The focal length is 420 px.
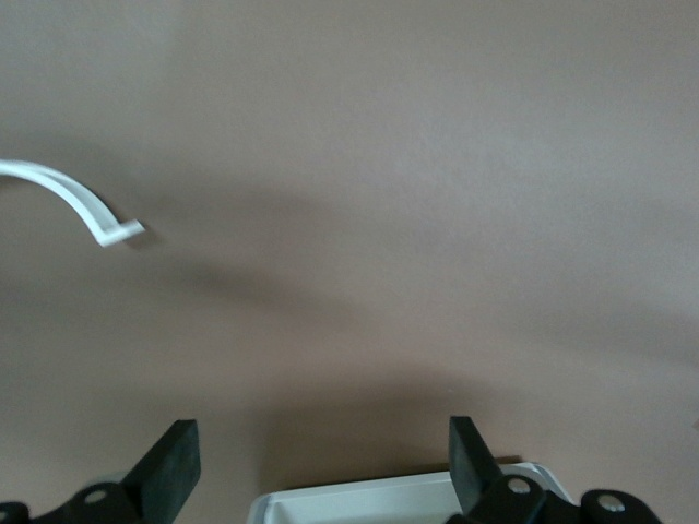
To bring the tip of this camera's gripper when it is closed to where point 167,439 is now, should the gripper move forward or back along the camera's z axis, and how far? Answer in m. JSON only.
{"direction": "back", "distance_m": 0.031}

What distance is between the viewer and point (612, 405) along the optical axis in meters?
0.407

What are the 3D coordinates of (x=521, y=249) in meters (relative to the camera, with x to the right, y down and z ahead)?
(0.147, -0.015, 0.368)

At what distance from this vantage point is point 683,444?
0.422m

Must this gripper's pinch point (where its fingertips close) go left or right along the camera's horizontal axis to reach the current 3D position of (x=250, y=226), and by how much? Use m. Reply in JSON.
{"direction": "left", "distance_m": 0.074}

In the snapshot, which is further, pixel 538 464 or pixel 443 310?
pixel 538 464

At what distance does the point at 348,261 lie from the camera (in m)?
0.360

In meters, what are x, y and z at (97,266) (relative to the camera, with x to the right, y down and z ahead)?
(-0.211, 0.000, 0.347)

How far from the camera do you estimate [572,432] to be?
411 mm

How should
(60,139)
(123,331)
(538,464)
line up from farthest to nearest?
(538,464) > (123,331) > (60,139)

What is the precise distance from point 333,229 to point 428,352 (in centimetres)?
14.0

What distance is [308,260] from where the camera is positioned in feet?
1.173

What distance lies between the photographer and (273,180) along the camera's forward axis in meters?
0.342

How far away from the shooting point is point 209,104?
32.6 centimetres

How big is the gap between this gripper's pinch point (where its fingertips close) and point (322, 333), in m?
0.209

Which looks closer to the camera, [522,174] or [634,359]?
[522,174]

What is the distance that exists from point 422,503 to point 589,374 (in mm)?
198

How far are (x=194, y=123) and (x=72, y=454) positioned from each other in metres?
0.317

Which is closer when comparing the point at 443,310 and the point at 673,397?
the point at 443,310

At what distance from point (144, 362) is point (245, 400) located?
0.093m

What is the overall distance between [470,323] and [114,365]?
0.316m

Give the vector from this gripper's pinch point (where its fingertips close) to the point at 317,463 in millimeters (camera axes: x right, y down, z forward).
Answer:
(-24, 125, 236)

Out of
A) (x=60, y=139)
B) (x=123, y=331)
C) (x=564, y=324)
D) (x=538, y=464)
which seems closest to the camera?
(x=60, y=139)

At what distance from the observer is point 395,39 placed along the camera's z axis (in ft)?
1.065

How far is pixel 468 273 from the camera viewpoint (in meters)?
0.369

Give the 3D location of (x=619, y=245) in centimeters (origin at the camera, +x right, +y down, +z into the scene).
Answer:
(23.7, -1.9, 37.3)

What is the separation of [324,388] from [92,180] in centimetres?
25.9
